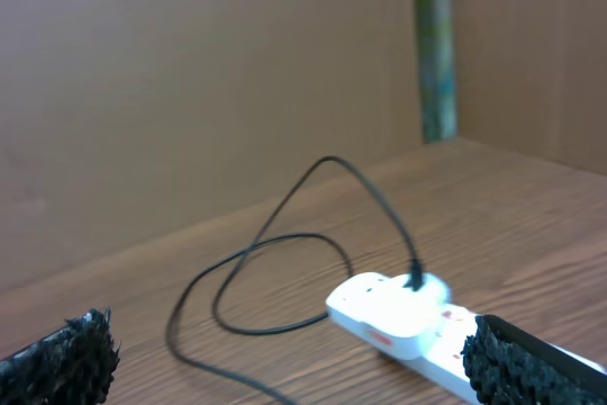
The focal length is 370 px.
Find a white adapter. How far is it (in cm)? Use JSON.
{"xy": [399, 318], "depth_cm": 27.6}
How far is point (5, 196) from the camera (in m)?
0.530
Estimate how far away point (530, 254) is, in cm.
38.5
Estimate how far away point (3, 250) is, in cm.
55.0
